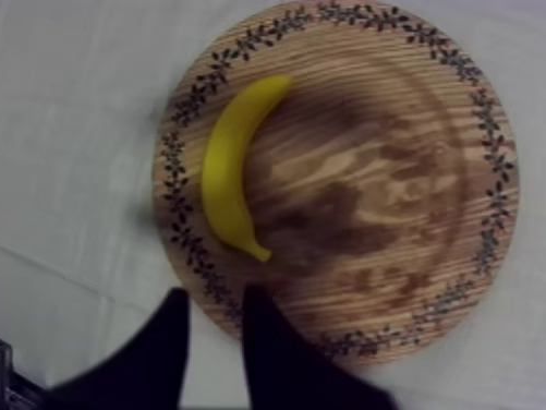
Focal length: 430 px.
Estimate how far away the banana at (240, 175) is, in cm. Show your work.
Real span ≈ 12.8 cm
Edge pixels: (232, 245), (251, 84)
Span in the image = sqrt((251 - 232)^2 + (245 - 84)^2) = 162 px
Distance = focal length * real span / span in the image = 430 * 12.8 / 162 = 34.0 cm
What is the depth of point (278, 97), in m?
0.328
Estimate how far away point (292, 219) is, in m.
0.342
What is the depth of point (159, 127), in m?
0.368
